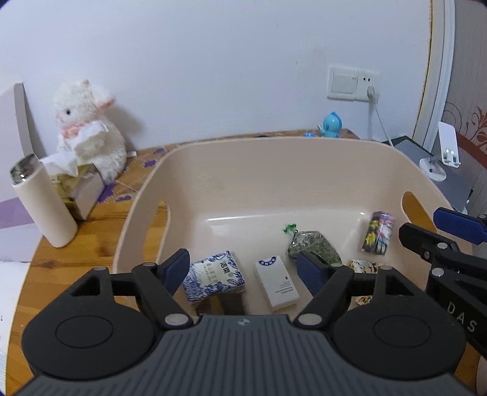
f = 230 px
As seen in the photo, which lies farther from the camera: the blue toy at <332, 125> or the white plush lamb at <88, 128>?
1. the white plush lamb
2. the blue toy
2. the blue toy
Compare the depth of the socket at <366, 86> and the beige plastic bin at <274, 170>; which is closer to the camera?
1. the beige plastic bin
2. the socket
1. the beige plastic bin
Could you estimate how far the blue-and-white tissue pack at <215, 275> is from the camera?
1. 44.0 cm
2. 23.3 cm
2. 23.3 cm
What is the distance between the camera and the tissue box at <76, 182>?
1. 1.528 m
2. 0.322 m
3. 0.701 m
2. 0.322 m
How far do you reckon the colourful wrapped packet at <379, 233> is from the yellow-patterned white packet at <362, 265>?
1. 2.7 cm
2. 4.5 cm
2. 4.5 cm
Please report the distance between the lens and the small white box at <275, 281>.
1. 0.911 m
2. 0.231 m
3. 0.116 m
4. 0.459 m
2. 0.231 m
